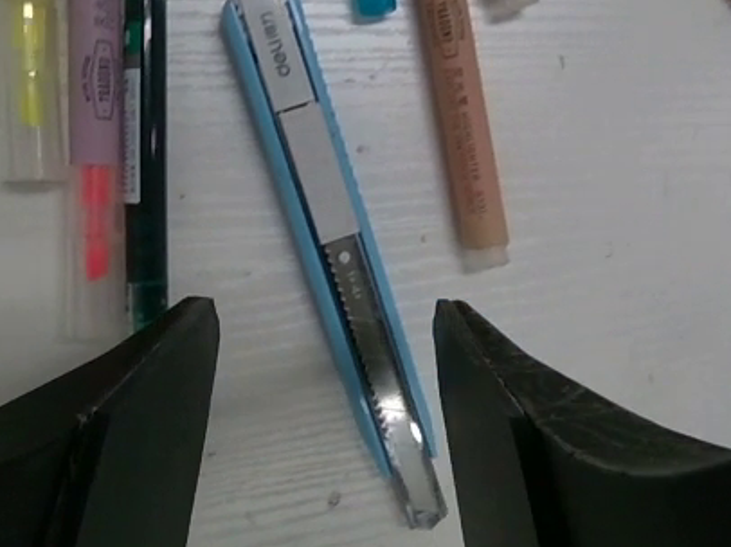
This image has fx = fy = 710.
The distance between the lens and the spot at pixel (342, 348) is 17.5 centimetres.
The camera depth at the spot at pixel (242, 537) is 18.0 centimetres.
Seen from the camera, the spot at pixel (362, 141) lies at a depth of 17.5 centimetres.
Going straight from the spot at pixel (128, 317) to the spot at pixel (290, 245) covers 4.2 centimetres.
Relative to the camera, the spot at pixel (290, 245) sits at a depth of 17.3 centimetres.
In this image, the depth of the spot at pixel (314, 204) is roughly 16.5 centimetres.
Looking through the camera, the spot at pixel (128, 317) is about 16.4 centimetres away.
